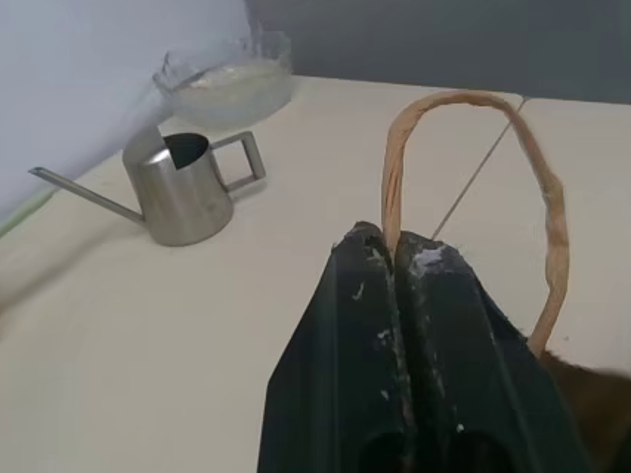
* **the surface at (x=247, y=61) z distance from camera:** 0.833 meters
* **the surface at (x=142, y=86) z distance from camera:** 0.771 meters
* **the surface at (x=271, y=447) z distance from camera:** 0.062 meters
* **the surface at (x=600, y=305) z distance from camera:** 0.361 meters
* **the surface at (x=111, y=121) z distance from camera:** 0.741 meters
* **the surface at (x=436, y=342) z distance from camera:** 0.066 meters
